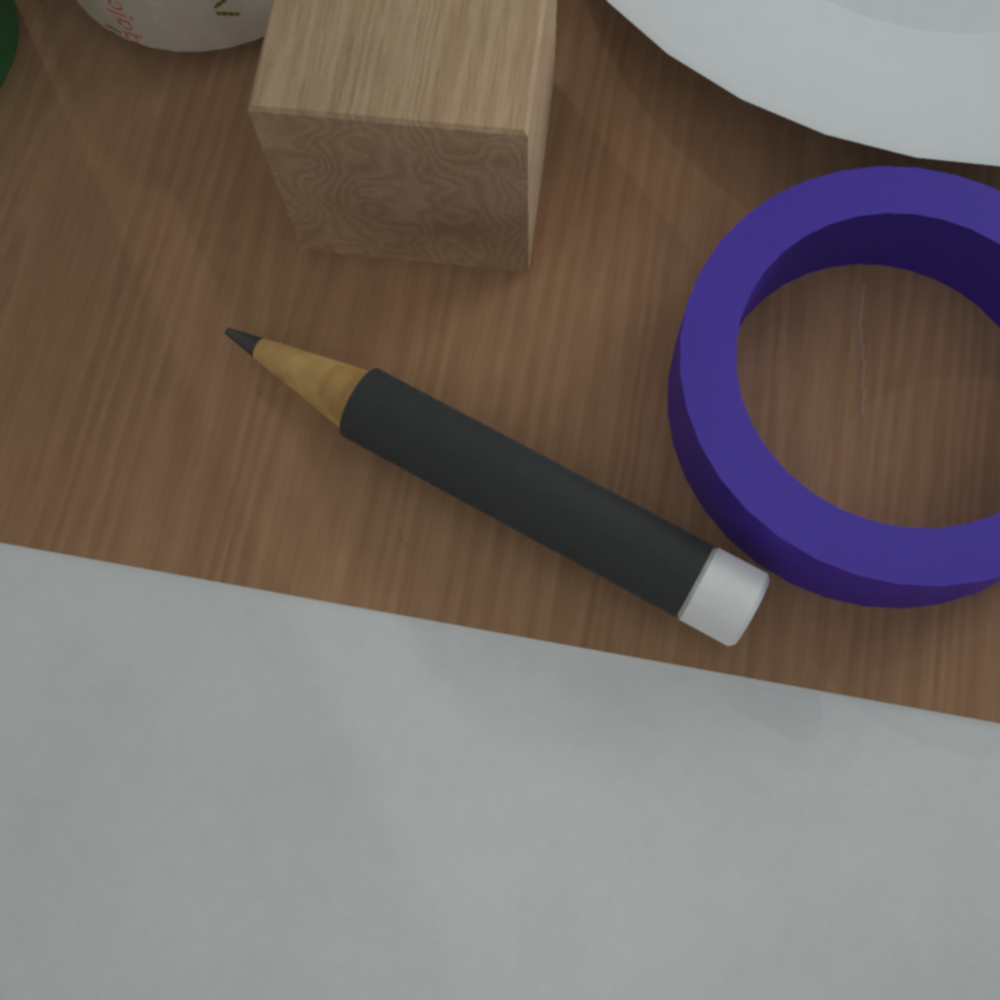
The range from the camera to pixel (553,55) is 11.0 inches.
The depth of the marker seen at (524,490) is 9.6 inches.
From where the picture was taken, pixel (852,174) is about 10.1 inches away.
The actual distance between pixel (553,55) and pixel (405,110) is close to 2.8 inches.
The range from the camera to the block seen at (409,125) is 8.8 inches.
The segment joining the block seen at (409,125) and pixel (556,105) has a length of 3.2 inches.
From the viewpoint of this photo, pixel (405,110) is 8.8 inches away.
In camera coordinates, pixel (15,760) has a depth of 9.7 inches.
